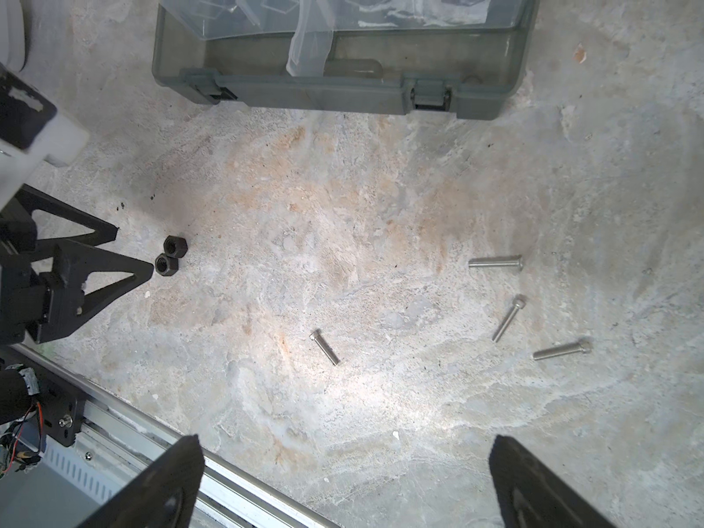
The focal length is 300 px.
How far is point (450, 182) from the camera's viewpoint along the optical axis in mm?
242

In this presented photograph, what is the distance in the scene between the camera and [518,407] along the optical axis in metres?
0.22

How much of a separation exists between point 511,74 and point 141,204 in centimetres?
37.9

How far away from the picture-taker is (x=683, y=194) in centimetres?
20.1

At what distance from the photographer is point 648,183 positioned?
0.21m

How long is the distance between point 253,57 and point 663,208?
351 mm

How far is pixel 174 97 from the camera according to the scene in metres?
0.33

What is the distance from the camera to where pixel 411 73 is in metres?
0.25

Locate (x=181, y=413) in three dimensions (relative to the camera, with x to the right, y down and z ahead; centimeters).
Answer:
(-19.1, 15.7, 31.8)

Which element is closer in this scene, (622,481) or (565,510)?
(565,510)

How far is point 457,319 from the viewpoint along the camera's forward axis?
0.24 m

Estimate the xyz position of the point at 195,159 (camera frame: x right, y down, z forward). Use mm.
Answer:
(-167, -103, 317)

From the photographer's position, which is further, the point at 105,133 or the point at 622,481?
the point at 105,133

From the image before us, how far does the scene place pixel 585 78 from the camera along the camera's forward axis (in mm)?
219

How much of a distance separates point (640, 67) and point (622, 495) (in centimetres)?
27.4

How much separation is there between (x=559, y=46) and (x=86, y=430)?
0.61 meters

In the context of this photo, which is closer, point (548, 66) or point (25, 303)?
point (25, 303)

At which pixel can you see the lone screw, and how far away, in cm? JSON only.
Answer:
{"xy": [325, 348], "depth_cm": 26.5}
